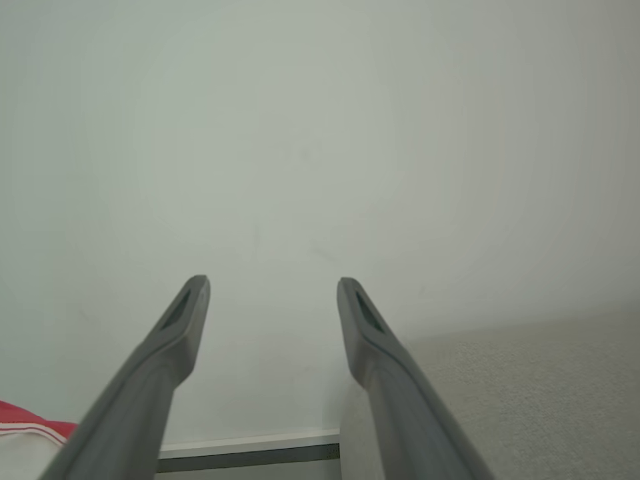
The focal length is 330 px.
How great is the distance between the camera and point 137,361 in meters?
0.069

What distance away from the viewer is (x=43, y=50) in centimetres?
42.8

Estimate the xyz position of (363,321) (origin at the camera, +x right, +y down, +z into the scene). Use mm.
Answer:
(11, 22, 88)

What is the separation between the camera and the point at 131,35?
0.439 meters

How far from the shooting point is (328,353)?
589 millimetres

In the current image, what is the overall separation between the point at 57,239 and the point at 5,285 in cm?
14.3

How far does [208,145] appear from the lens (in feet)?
1.587

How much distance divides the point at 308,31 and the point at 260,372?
554 millimetres

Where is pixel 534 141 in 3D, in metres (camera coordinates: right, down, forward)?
(0.316, -0.145, 0.531)

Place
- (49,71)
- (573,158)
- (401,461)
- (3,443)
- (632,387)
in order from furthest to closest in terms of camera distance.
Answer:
(573,158) > (49,71) > (632,387) > (3,443) > (401,461)

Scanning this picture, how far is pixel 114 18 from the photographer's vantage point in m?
0.431

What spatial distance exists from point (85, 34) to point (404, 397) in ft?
1.958

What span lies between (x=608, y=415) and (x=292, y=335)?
0.414m

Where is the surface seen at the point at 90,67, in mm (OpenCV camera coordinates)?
(-329, -250, 441)

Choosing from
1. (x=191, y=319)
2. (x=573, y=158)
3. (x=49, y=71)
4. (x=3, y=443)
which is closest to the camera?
(x=191, y=319)

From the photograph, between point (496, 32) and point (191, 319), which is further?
point (496, 32)

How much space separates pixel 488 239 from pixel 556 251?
11.9cm

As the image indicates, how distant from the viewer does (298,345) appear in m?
0.579

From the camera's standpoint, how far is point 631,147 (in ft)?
1.791

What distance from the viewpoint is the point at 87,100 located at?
1.476ft

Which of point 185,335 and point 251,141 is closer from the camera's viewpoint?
point 185,335

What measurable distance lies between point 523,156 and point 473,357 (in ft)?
1.072

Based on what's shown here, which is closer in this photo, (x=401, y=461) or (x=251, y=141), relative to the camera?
(x=401, y=461)
